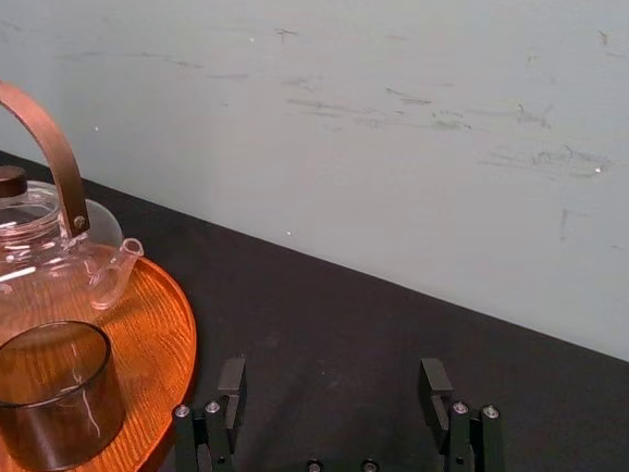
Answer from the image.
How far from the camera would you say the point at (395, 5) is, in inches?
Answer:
13.3 inches
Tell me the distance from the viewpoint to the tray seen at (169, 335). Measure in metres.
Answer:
0.347 metres
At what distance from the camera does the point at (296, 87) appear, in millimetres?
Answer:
405 millimetres
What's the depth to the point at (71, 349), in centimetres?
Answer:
27.6 centimetres
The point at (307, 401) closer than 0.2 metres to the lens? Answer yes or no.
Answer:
no
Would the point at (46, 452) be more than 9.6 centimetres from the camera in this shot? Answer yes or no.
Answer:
yes
